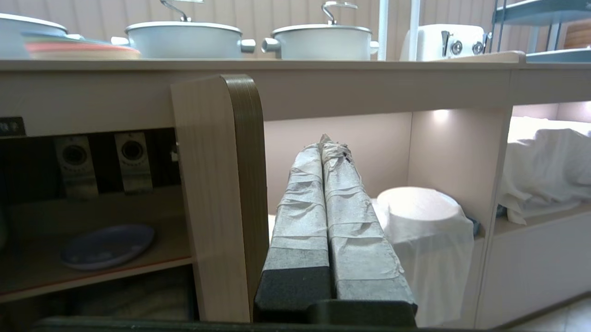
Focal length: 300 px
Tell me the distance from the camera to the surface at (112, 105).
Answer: ~46.7 centimeters
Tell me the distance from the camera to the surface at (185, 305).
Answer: ~81.9 centimeters
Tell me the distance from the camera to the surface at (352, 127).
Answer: ~102.7 centimeters
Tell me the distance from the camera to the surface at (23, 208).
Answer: ~76.2 centimeters
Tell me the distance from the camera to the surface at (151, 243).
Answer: ~73.9 centimeters
